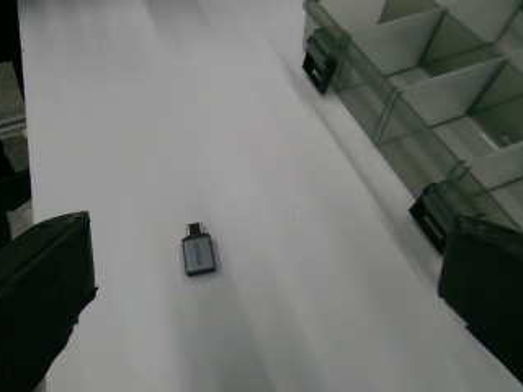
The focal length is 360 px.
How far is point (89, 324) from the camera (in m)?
0.164
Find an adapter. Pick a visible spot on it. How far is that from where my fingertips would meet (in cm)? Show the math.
Where the fingertips would meet: at (258, 216), depth ≈ 11.2 cm
Adapter: at (200, 252), depth ≈ 17.2 cm
Forward = object depth - fingertip depth = 17.2 - 11.2 = 6.0 cm
Right of the fingertips ≈ -2.3 cm
Down from the fingertips ≈ 2.1 cm
Straight-line distance = √(forward² + right² + down²) = √(6.0² + (-2.3)² + 2.1²) = 6.8 cm
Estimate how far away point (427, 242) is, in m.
0.174
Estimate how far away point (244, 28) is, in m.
0.273
